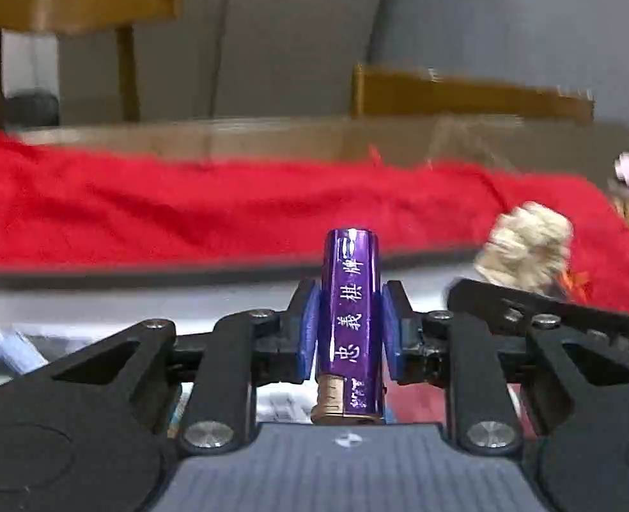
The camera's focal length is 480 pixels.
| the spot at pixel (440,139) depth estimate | 20 in |
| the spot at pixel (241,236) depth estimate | 12 in |
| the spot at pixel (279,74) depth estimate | 52 in |
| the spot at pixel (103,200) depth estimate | 11 in |
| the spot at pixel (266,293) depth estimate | 9 in |
